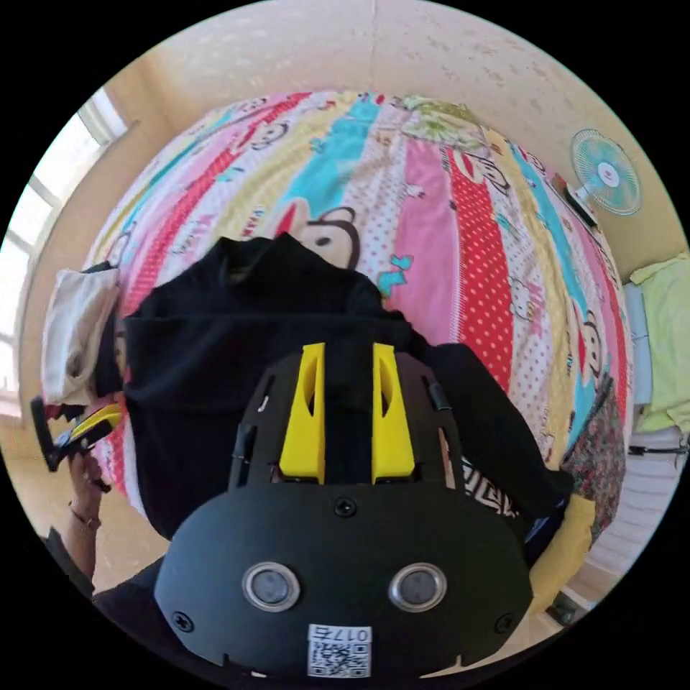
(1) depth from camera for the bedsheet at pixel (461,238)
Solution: From where the picture was taken, the bedsheet at pixel (461,238) is about 0.322 m away.
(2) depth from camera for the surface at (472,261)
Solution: From where the picture was taken, the surface at (472,261) is about 0.311 m away.
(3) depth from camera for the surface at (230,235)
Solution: From where the picture was taken, the surface at (230,235) is about 0.331 m away.
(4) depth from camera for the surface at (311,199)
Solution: From where the picture was taken, the surface at (311,199) is about 0.339 m away.
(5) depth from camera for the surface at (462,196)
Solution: From where the picture was taken, the surface at (462,196) is about 0.353 m away.
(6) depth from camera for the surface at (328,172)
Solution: From where the picture was taken, the surface at (328,172) is about 0.356 m away.
